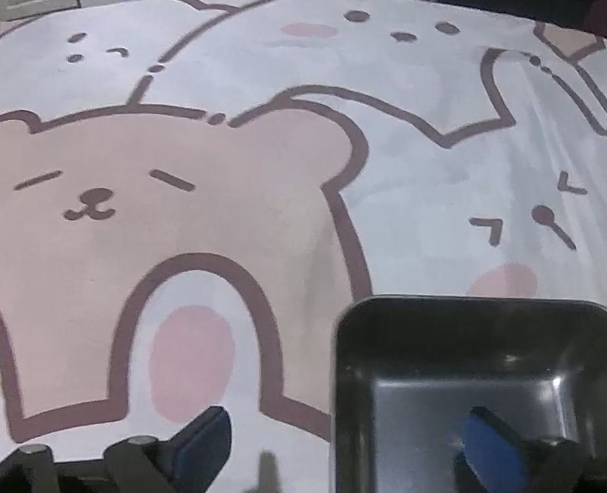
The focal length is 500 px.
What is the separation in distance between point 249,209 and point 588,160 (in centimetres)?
26.0

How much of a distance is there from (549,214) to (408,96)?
0.145m

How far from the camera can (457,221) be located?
29.8cm

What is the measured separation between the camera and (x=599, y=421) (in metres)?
0.182

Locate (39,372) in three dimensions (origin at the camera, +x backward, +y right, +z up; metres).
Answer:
(-0.234, -0.143, -0.063)

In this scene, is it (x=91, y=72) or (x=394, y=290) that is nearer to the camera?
(x=394, y=290)

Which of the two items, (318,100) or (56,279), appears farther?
(318,100)

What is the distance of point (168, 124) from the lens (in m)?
0.352

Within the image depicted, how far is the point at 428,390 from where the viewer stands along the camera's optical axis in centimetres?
21.5

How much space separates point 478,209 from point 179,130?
214 millimetres

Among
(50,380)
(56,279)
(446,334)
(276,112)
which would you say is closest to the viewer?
(446,334)

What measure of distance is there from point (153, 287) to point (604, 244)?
0.939 feet

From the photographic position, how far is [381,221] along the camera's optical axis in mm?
297

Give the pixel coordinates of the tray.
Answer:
[490, 388]

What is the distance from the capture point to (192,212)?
0.299 metres

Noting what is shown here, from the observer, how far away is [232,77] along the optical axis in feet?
1.277

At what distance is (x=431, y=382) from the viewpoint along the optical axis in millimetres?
216

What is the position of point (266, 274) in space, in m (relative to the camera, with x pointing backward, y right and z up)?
(-0.273, -0.020, -0.015)
